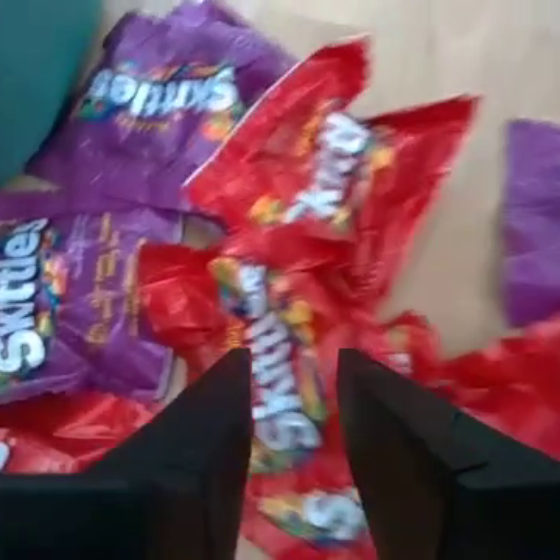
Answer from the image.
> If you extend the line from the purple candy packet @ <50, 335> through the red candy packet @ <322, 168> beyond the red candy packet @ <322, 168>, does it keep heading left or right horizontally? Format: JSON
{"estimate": "right"}
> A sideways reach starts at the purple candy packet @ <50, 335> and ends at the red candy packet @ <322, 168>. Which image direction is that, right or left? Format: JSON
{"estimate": "right"}
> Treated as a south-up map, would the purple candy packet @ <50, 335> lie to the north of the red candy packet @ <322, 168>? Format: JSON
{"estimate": "yes"}
